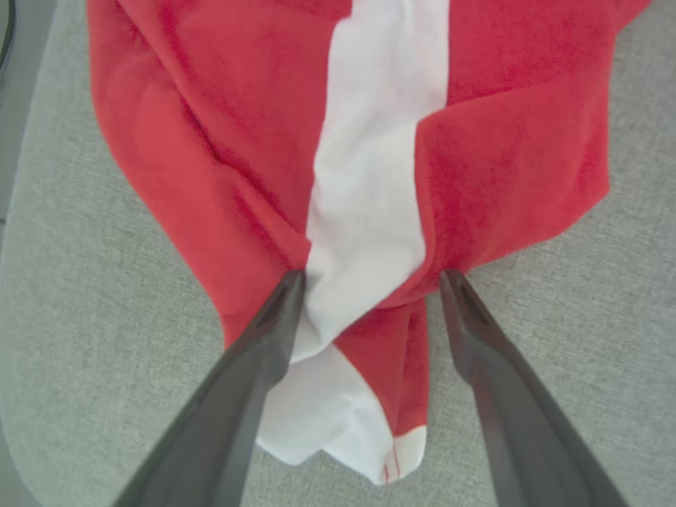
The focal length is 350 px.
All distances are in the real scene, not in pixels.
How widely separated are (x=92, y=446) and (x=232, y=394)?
0.132 metres

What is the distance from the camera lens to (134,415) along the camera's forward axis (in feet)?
0.476

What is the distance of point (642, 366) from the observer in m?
0.095

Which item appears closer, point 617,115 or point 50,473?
point 617,115

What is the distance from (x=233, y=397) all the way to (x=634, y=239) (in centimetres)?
11.2

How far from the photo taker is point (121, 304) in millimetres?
138

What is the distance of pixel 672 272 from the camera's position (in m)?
0.089

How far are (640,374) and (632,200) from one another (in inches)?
2.08

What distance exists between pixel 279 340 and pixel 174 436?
28 millimetres

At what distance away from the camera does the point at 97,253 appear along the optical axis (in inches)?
5.46

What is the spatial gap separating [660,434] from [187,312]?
0.162 m

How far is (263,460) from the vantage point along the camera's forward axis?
0.131 meters

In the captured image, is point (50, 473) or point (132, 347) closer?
point (132, 347)

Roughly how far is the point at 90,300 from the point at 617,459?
0.196 meters

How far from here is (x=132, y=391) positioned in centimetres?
14.3

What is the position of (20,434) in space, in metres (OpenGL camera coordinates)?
(-0.142, -0.081, -0.160)

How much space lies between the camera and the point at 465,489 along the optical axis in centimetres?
11.4

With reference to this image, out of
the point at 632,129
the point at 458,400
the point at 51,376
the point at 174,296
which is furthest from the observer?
the point at 51,376

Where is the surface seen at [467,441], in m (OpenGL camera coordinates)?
(0.043, -0.062, -0.111)

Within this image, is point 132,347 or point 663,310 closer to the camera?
point 663,310

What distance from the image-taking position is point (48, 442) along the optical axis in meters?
0.157

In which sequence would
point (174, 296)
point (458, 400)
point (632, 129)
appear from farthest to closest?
point (174, 296), point (458, 400), point (632, 129)

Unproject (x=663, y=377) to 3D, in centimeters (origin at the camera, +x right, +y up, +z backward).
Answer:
(9.8, -3.8, -9.4)
